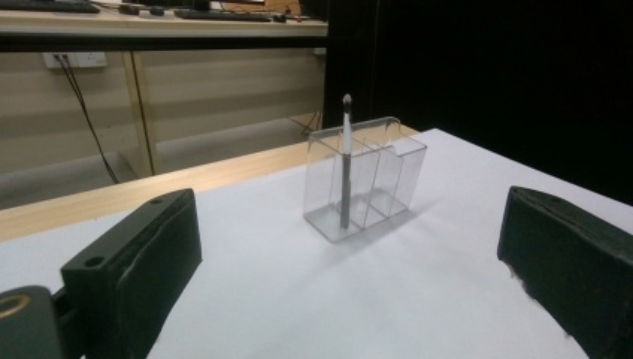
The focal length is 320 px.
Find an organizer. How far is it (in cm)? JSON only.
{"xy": [387, 153], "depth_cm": 31.5}
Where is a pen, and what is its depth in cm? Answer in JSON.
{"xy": [345, 196], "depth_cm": 30.9}
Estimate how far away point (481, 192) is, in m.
0.459
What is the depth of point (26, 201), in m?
1.293
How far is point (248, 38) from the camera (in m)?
1.073
